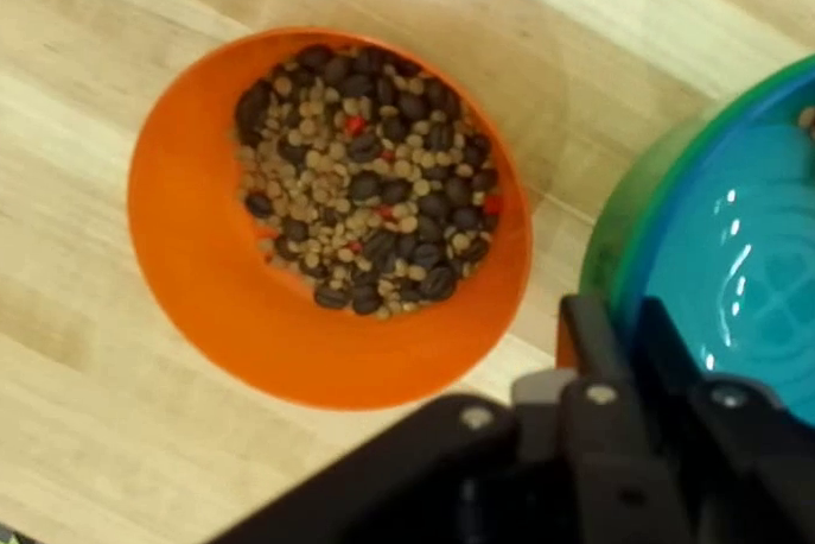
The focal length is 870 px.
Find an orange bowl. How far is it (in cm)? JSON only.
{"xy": [330, 359], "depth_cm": 28.6}
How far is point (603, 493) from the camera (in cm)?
9.6
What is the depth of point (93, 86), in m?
0.292
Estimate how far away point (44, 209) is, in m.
0.313
